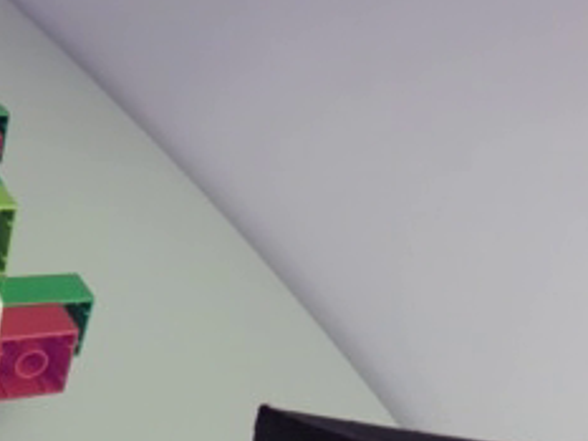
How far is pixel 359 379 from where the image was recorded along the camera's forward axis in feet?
1.77

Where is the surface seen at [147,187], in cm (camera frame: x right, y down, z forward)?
(-13.3, -3.0, 51.3)

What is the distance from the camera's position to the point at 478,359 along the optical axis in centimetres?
52.7

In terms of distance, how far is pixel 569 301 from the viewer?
1.620 feet

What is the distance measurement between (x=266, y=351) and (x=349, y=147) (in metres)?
0.23

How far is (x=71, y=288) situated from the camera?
216 mm

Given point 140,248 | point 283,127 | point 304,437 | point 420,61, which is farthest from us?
point 283,127

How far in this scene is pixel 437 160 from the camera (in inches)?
21.15

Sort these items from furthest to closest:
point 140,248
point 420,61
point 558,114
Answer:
point 420,61 → point 558,114 → point 140,248

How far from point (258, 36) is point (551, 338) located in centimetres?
42.0

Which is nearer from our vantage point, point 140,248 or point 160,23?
point 140,248

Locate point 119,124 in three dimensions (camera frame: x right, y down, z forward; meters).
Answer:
(-0.184, -0.106, 0.595)

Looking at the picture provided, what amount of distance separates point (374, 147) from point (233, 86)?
168 mm

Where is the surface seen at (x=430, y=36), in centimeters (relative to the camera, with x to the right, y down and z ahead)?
(14.3, -17.5, 53.2)

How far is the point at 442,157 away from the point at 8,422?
17.41 inches

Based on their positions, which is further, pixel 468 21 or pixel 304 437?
pixel 468 21

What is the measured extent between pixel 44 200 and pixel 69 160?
8.5cm

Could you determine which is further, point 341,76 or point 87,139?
point 341,76

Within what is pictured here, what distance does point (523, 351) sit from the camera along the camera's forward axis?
510 mm

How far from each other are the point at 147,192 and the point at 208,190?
13.0cm

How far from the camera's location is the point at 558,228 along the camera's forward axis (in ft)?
1.63

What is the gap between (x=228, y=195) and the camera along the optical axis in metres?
0.62

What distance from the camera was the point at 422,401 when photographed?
21.48 inches
